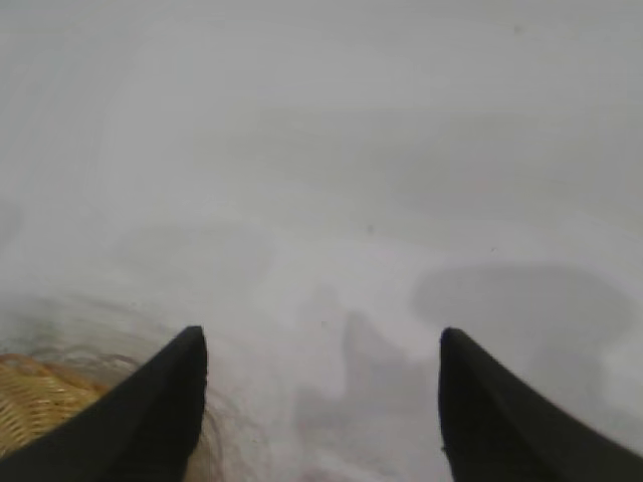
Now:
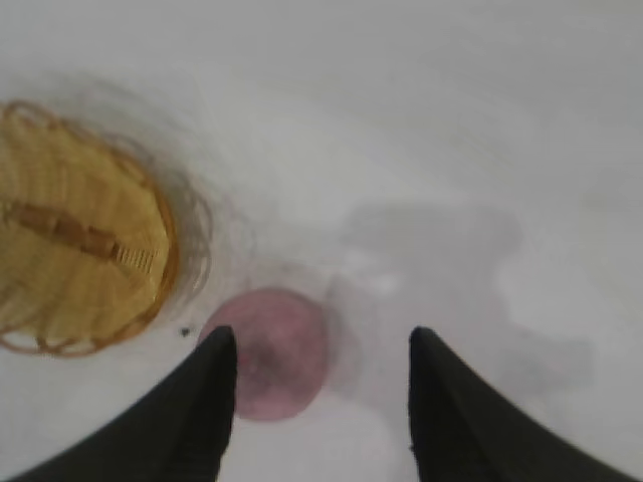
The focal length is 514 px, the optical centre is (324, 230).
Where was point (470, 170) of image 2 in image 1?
[491, 315]
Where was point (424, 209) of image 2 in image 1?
hidden
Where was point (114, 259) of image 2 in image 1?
out of view
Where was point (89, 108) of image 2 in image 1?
[86, 334]
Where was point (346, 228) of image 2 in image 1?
[366, 414]
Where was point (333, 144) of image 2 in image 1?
[331, 317]
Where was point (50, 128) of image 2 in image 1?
[40, 371]
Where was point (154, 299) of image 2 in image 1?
out of view
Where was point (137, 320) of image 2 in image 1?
out of view
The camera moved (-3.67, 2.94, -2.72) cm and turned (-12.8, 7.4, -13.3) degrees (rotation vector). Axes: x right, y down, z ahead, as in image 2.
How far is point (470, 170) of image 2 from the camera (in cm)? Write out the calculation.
Match in image 1: (491, 315)
Lens distortion: small
Corrected for the turn = (491, 315) rotated by (12.8, -7.4, 13.3) degrees = (409, 226)
Parallax in x = 409 - 470 = -61 px
Pixels from centre = 409 - 324 = 85 px
Depth = (focal length · move right - pixels from centre · move ahead) / parallax = (514 · (-3.67) - 85 · (-2.72)) / (-61) = (-1886.38 - (-231.2)) / (-61) = -1655.18 / (-61) = 27.1 cm
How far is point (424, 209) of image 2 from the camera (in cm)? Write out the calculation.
Match in image 1: hidden, so can't triangulate
Estimated depth ≈ 27.0 cm
